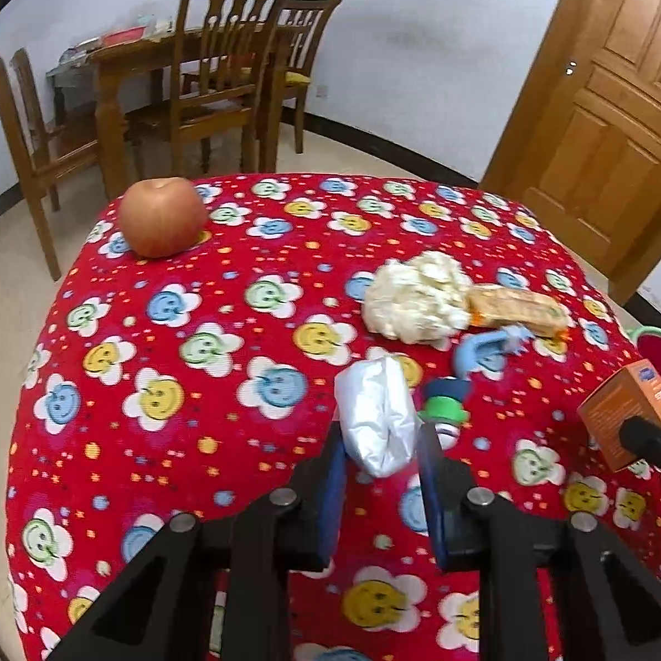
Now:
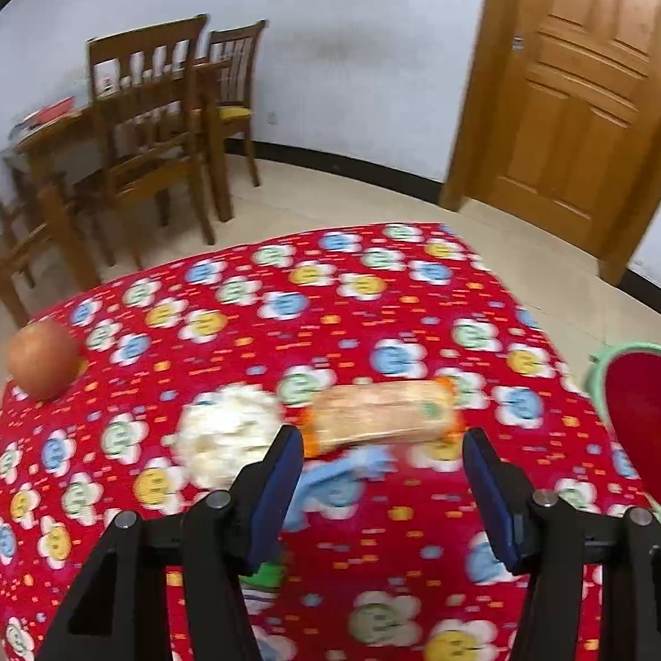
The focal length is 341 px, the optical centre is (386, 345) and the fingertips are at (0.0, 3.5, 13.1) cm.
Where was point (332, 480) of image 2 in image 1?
[490, 347]
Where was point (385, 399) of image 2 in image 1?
[524, 298]
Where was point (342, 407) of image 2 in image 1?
[494, 297]
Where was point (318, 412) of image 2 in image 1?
[476, 297]
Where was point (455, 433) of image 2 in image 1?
[564, 335]
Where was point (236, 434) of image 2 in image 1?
[439, 287]
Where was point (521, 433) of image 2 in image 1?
[598, 350]
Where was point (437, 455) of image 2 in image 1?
[550, 349]
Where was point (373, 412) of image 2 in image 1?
[517, 304]
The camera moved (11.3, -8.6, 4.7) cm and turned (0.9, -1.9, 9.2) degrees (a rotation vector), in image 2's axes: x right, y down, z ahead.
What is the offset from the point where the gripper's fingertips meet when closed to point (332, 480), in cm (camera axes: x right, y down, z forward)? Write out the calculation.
Same point in image 1: (490, 347)
Lens distortion: small
Without the rotation = (490, 347) rotated by (-0.9, 1.9, -9.2) degrees = (502, 335)
Shift in x = 502 - 332 = 170 px
Pixels from centre = 502 - 386 = 116 px
Depth = (focal length · move right - pixels from centre · move ahead) / shift = (341 · 11.3 - 116 · 4.7) / 170 = (3853.3 - 545.2) / 170 = 3308.1 / 170 = 19.5 cm
Right of the camera ≈ -3.3 cm
Down from the camera ≈ 8.2 cm
From the fingertips = (right, down, depth) - fingertips = (-3.3, 8.2, 19.5) - (0.0, 3.5, 13.1) = (-3.3, 4.7, 6.4) cm
If I closed now, would that point be between the fingertips? no
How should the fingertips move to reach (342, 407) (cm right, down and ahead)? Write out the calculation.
Same point in image 1: (494, 297)
Lens distortion: small
Without the rotation = (494, 297) rotated by (-0.9, 1.9, -9.2) degrees = (497, 284)
Shift in x = 497 - 342 = 155 px
Pixels from centre = 497 - 386 = 111 px
Depth = (focal length · move right - pixels from centre · move ahead) / shift = (341 · 11.3 - 111 · 4.7) / 155 = (3853.3 - 521.7) / 155 = 3331.6 / 155 = 21.5 cm
Right of the camera = (x - centre x) · depth / focal length = (342 - 386) · 21.5 / 341 = -2.8 cm
Down from the camera = (y - centre y) · depth / focal length = (407 - 345) · 21.5 / 341 = 3.9 cm
From the fingertips = (right, down, depth) - fingertips = (-2.8, 3.9, 21.5) - (0.0, 3.5, 13.1) = (-2.8, 0.4, 8.4) cm
If I closed now, would that point be between the fingertips? no
